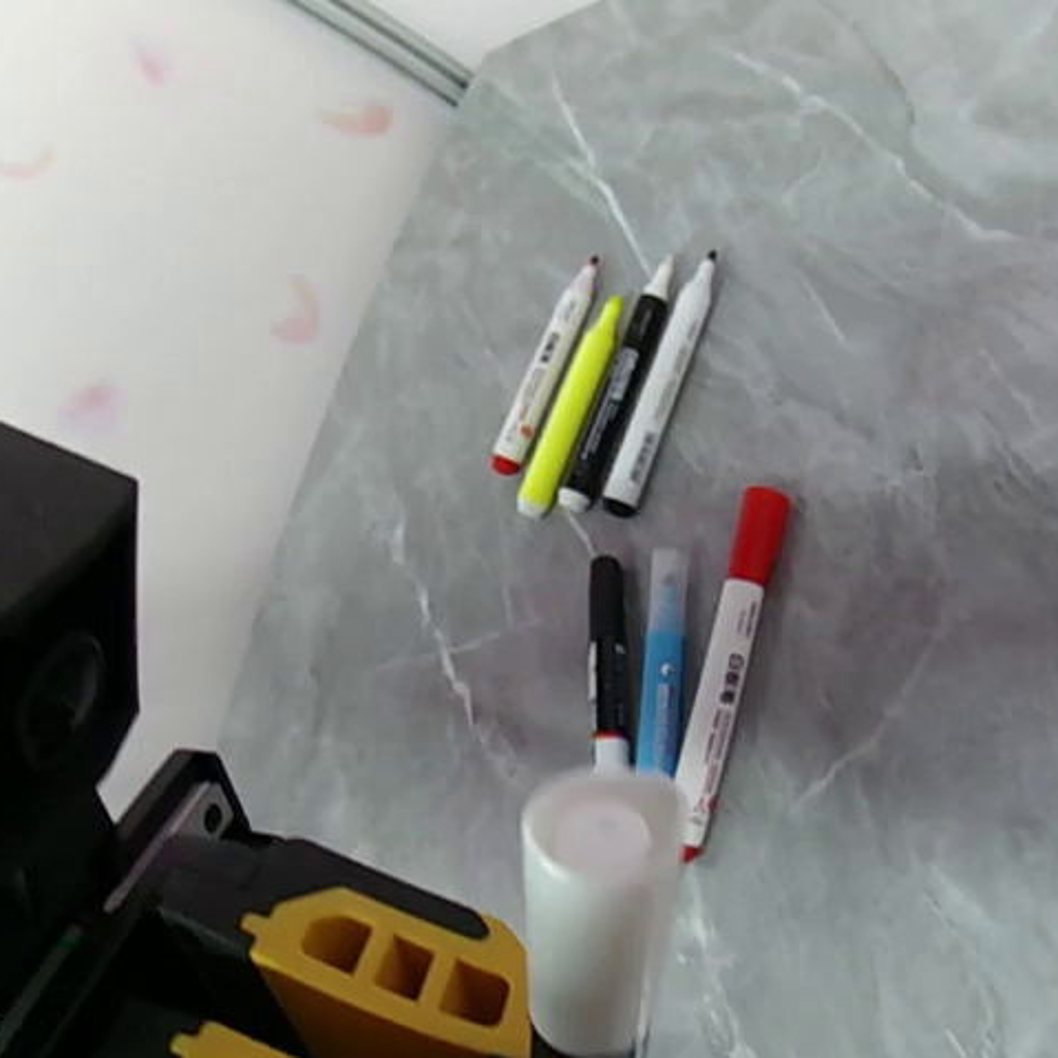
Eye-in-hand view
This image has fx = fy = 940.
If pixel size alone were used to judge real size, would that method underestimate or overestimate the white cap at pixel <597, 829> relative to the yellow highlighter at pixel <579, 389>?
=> overestimate
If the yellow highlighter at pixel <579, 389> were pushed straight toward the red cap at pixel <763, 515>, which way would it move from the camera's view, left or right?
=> right
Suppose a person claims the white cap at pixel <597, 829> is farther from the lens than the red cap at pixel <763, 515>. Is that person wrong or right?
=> wrong
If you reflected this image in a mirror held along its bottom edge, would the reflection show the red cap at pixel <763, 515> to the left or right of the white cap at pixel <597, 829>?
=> right
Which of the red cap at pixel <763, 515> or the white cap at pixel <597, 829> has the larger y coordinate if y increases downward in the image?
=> the white cap
